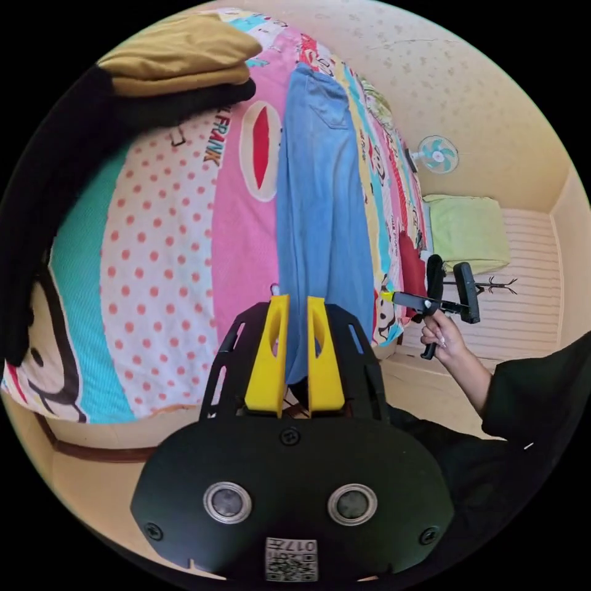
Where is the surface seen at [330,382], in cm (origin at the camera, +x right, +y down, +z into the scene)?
(1.3, 3.5, 6.9)

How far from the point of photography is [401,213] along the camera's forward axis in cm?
62.3

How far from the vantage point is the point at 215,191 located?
158 millimetres

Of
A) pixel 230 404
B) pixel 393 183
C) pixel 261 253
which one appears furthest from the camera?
pixel 393 183

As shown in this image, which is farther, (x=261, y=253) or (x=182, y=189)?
(x=261, y=253)

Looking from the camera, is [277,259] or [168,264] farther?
[277,259]

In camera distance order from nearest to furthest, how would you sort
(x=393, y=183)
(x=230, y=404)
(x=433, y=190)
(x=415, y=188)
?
(x=230, y=404)
(x=393, y=183)
(x=415, y=188)
(x=433, y=190)

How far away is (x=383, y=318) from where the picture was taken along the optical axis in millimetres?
437

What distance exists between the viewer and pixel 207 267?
0.163 metres

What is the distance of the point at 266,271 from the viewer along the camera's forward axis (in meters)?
0.208

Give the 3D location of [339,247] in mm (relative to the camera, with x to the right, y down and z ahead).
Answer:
(70, -94, 287)

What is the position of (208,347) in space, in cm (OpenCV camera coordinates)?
(-9.8, 4.9, 16.7)

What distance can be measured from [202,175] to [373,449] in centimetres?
25.3

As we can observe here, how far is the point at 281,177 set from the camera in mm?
211

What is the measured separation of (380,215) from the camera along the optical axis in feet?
1.508

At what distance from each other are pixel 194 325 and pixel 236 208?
138 mm

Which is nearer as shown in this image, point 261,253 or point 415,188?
point 261,253

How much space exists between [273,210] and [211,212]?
0.083 metres

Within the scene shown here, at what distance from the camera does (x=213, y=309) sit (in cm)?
17.0

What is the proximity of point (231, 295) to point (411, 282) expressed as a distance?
26.43 inches

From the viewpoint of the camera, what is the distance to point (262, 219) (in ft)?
0.655

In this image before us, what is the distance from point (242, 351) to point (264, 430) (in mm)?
42

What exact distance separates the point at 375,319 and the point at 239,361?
1.308ft
